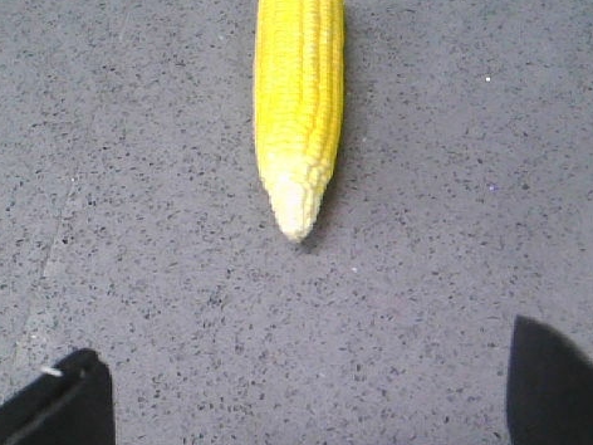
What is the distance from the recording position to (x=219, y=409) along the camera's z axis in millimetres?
259

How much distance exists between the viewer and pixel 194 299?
0.287 meters

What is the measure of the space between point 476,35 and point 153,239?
9.36 inches

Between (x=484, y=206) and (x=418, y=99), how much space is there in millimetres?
80

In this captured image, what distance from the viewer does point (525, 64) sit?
14.70 inches

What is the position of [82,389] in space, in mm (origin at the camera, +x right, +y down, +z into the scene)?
(-35, 27, 102)

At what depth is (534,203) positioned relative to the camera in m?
0.316

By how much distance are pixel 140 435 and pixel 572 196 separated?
0.776 ft

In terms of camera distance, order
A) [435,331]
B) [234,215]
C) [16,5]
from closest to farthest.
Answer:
[435,331]
[234,215]
[16,5]

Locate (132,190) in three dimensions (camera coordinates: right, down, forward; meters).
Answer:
(-0.086, -0.017, 0.324)

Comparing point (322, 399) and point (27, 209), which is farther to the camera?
point (27, 209)

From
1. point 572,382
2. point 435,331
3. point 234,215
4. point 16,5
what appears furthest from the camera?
point 16,5

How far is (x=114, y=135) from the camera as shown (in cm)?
34.6

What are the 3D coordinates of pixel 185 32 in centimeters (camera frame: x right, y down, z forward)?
(-7.1, -12.1, 39.5)

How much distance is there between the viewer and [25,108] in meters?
0.358

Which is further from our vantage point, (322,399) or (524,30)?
(524,30)

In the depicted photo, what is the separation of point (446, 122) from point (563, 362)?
0.264m

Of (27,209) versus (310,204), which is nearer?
(310,204)

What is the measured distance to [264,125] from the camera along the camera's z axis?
0.300 m

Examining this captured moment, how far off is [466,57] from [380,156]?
3.86 inches

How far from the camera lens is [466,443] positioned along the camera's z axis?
250 mm

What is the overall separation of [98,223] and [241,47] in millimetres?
148

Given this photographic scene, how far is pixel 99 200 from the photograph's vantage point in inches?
12.63
